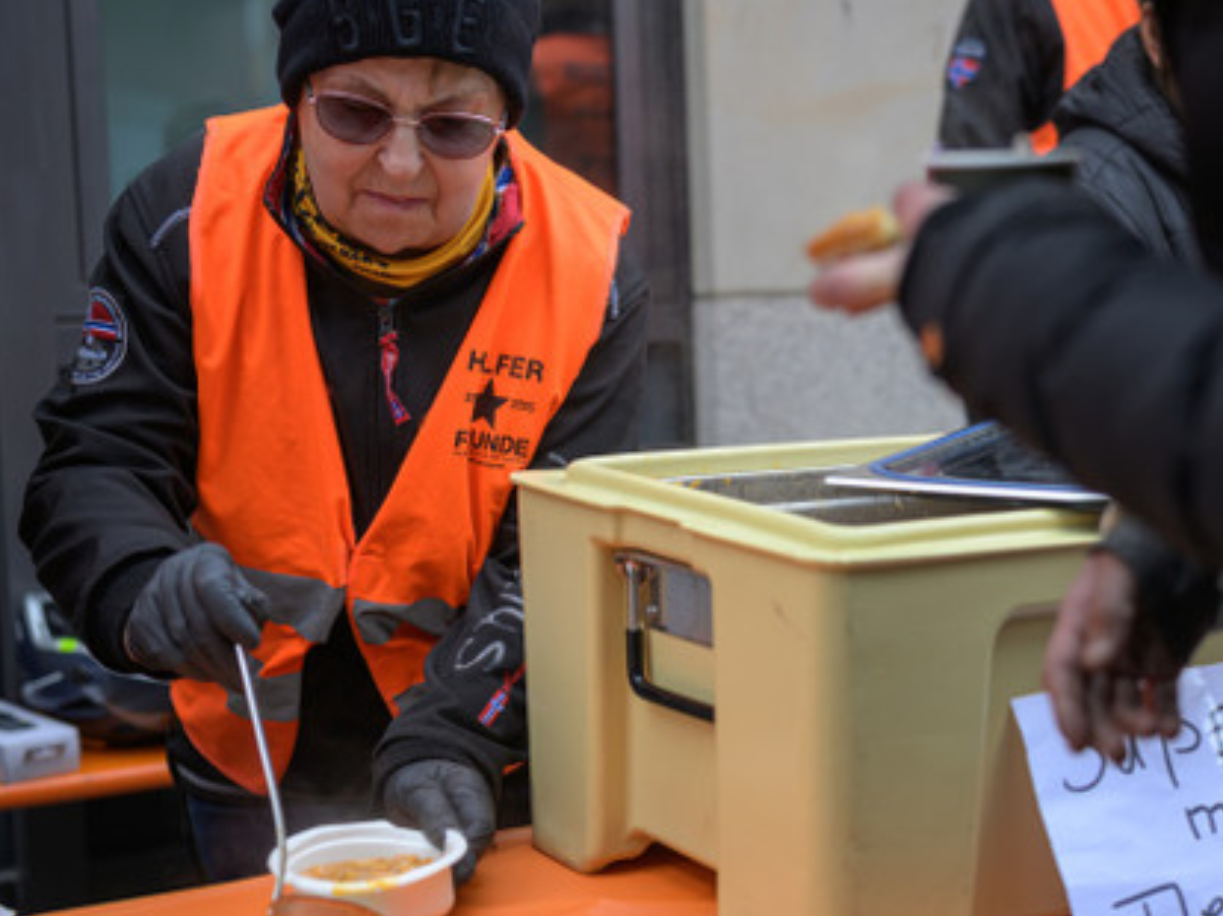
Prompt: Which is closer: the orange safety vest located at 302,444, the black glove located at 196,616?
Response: Closer: the black glove

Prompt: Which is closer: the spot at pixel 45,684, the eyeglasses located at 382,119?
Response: Closer: the eyeglasses located at 382,119

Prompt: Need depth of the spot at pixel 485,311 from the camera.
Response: Maybe 74.4 inches.

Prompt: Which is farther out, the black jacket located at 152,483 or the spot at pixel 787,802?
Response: The black jacket located at 152,483, by depth.

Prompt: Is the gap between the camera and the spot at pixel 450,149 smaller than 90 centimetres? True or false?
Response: False

